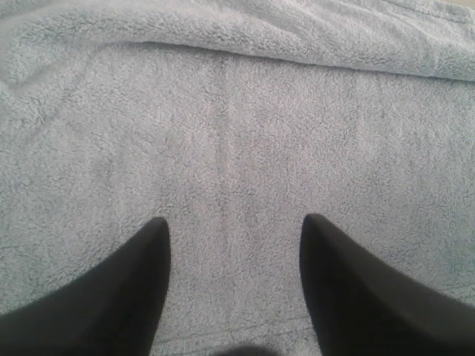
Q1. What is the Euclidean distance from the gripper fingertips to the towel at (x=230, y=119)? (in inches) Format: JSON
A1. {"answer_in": 5.0}

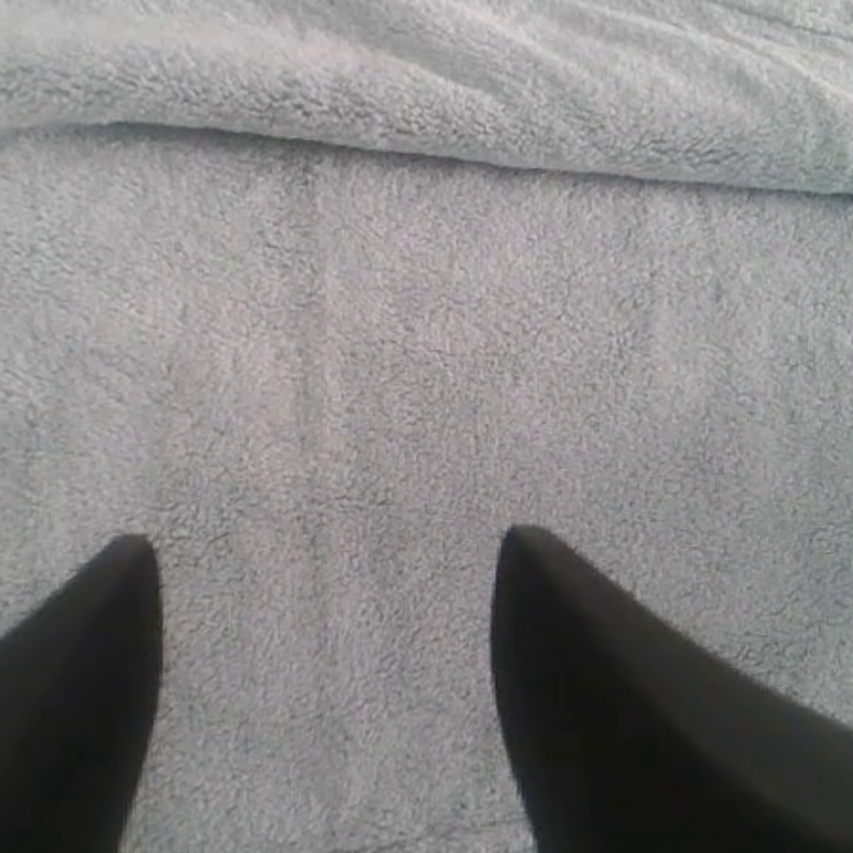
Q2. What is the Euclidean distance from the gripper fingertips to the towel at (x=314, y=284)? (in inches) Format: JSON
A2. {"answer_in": 5.2}

